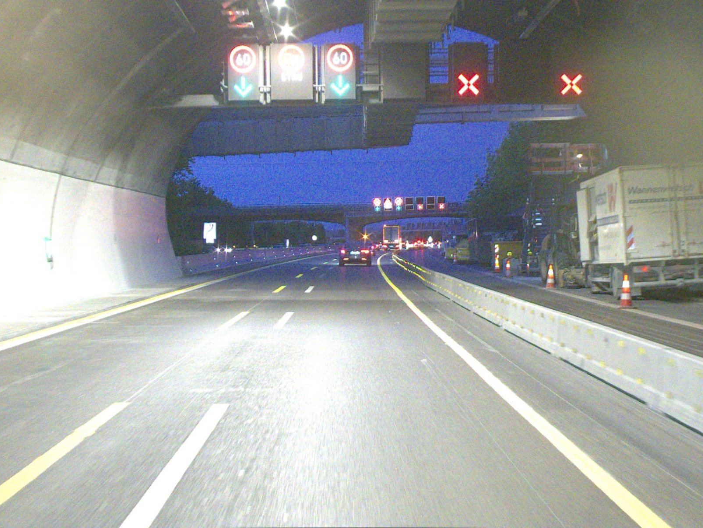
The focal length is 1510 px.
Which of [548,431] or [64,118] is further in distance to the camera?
[64,118]

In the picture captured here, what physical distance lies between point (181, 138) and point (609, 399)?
34.0 m

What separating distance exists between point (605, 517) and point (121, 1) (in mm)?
20993

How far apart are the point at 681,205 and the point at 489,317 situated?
7875 millimetres

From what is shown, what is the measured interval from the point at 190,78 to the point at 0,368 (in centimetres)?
2337

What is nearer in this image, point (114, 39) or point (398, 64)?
point (114, 39)

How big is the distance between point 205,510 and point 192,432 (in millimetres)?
3440

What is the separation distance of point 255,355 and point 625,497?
10961mm

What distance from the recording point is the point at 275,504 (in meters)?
8.80

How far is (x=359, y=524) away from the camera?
8163 millimetres

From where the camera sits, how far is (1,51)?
2408 cm

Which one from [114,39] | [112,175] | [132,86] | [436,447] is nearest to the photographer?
[436,447]

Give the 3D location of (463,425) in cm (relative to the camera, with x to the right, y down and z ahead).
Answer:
(93, 133, 1245)

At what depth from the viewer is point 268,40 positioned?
139 feet

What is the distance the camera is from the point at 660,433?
39.2ft

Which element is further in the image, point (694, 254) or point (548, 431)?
point (694, 254)

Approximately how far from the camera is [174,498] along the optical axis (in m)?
8.86

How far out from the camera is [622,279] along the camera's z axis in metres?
38.0

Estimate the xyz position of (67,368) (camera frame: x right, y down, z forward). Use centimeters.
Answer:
(-331, 121, 1758)

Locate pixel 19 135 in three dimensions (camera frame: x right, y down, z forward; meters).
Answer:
(-6.23, -2.39, 28.20)

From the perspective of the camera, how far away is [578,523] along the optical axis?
26.8 feet

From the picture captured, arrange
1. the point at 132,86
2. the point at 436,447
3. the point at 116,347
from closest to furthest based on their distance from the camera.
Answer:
the point at 436,447 → the point at 116,347 → the point at 132,86

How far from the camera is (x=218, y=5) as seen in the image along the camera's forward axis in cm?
3408
